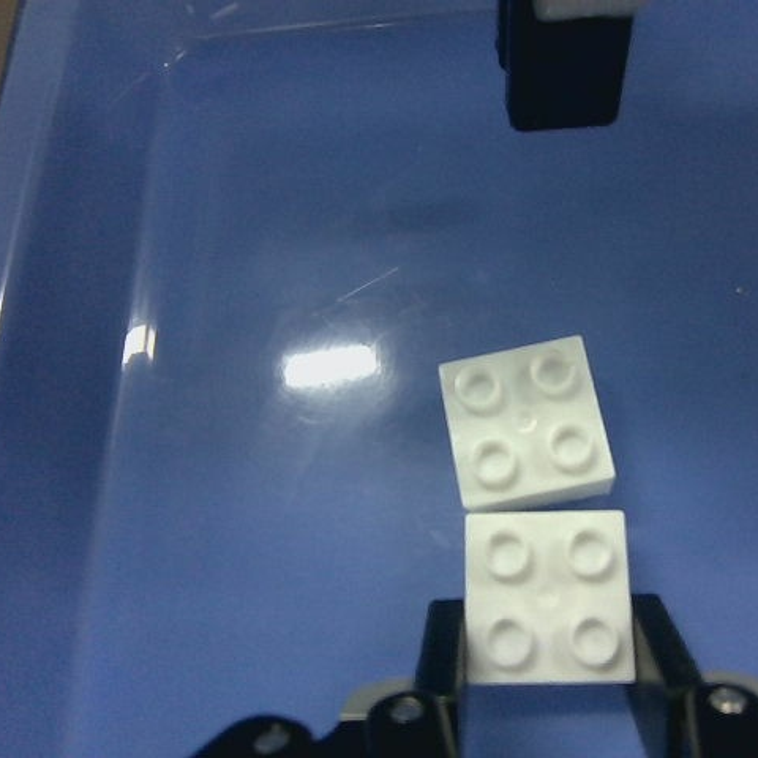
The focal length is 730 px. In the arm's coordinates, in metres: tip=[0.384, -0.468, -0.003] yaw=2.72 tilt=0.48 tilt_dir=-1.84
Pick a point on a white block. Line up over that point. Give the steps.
White block: pixel (529, 446)
Where the gripper would land: (543, 643)
Error right in the picture ≈ 0.000 m
Error up in the picture ≈ 0.037 m
Picture right, in the arm's axes = (cos(yaw), sin(yaw)) = (cos(2.72), sin(2.72)) = (-0.912, 0.409)
Picture up, in the arm's axes = (-sin(yaw), cos(yaw)) = (-0.409, -0.912)
Move = error right * picture right + error up * picture up = 0.000 * (-0.912, 0.409) + 0.037 * (-0.409, -0.912) = (-0.015, -0.034) m
Target = tip + move = (0.384, -0.468) + (-0.015, -0.034) = (0.369, -0.502) m
Distance to move = sqrt((-0.015)^2 + (-0.034)^2) = 0.037 m
Lined up before the move (within 0.02 m)? 0.037 >= 0.02, so no
